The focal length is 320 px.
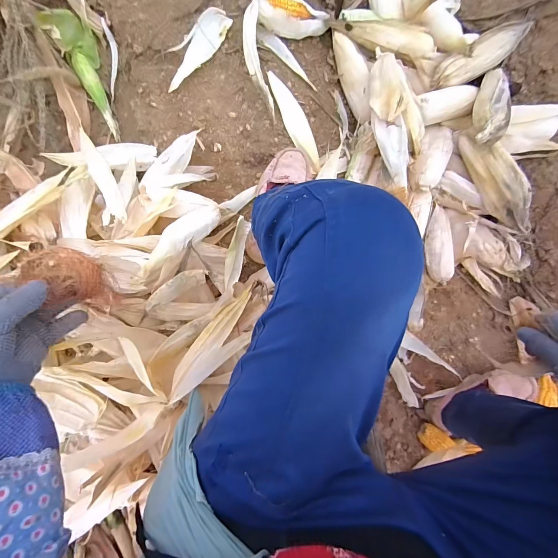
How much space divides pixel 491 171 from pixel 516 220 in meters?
0.109

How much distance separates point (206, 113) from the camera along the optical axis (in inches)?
25.71

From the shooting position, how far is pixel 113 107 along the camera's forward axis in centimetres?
73.1

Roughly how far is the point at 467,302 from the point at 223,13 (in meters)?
0.825

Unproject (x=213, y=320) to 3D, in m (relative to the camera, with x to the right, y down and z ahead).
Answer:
(-0.112, 0.072, 0.541)

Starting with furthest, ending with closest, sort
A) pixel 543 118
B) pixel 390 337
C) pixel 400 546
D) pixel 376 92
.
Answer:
pixel 543 118 > pixel 376 92 > pixel 400 546 > pixel 390 337

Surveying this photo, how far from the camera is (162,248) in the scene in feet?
1.651

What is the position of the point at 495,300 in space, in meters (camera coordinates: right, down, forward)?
(0.510, 0.051, 0.743)

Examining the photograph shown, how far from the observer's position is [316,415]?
0.249 metres

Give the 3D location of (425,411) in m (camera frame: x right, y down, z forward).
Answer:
(0.329, 0.297, 0.708)

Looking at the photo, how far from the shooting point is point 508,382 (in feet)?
2.234

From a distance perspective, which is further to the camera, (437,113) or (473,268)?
(473,268)

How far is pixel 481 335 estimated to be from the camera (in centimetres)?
75.9

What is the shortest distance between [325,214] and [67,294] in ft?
0.939

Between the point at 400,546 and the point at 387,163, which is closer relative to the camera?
the point at 400,546

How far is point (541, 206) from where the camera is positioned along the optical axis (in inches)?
27.24

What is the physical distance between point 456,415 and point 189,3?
3.253 ft

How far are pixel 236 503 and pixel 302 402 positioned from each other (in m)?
0.114

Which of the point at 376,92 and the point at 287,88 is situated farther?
the point at 287,88

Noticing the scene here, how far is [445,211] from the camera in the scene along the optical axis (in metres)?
0.711

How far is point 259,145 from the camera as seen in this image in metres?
0.658

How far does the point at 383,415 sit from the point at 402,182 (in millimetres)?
476

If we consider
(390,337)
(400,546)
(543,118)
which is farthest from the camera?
(543,118)
